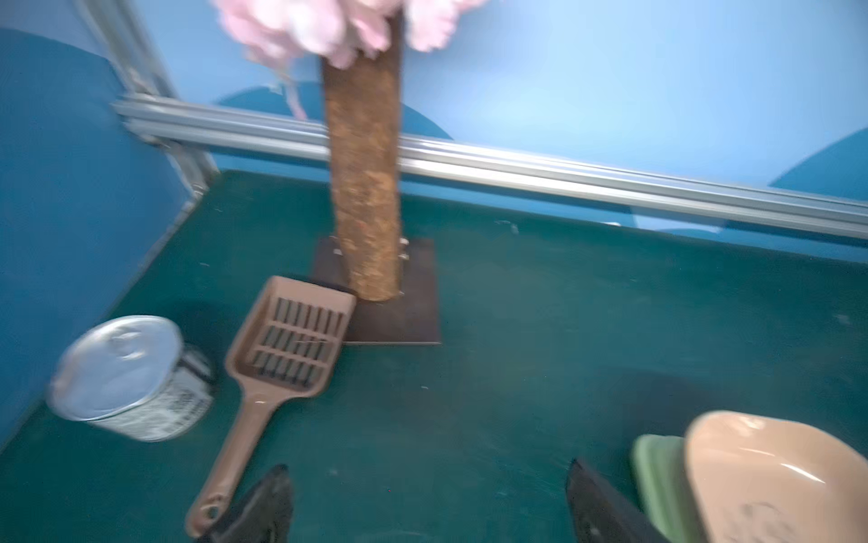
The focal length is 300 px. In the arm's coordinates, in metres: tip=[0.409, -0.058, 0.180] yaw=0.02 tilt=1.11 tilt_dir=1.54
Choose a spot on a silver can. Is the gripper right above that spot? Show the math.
Silver can: pixel (127, 376)
Where the gripper would land: (408, 505)
Gap right in the picture ≈ -0.199 m
Gap up in the picture ≈ 0.066 m
Picture right, in the arm's axes = (cos(yaw), sin(yaw)) = (cos(0.02), sin(0.02)) = (1.000, 0.020)
Picture up, in the arm's axes = (-sin(yaw), cos(yaw)) = (-0.020, 1.000)
Move = gap right × picture right + gap up × picture up = -0.199 × (1.000, 0.020) + 0.066 × (-0.020, 1.000) = (-0.200, 0.062) m
New position = tip + move = (0.409, -0.058) + (-0.200, 0.062) = (0.209, 0.004) m
Distance to move = √((-0.200)² + 0.062²) = 0.209 m
Lined up (within 0.02 m)? 0.209 ≥ 0.02, so no
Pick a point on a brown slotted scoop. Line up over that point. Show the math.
Brown slotted scoop: pixel (287, 343)
Where the gripper would land: (408, 505)
Gap right in the picture ≈ -0.117 m
Gap up in the picture ≈ 0.117 m
Picture right, in the arm's axes = (cos(yaw), sin(yaw)) = (cos(0.02), sin(0.02)) = (1.000, 0.020)
Picture up, in the arm's axes = (-sin(yaw), cos(yaw)) = (-0.020, 1.000)
Move = gap right × picture right + gap up × picture up = -0.117 × (1.000, 0.020) + 0.117 × (-0.020, 1.000) = (-0.119, 0.115) m
New position = tip + move = (0.409, -0.058) + (-0.119, 0.115) = (0.290, 0.057) m
Distance to move = √((-0.119)² + 0.115²) = 0.165 m
Already lined up (within 0.02 m)? 0.165 ≥ 0.02, so no
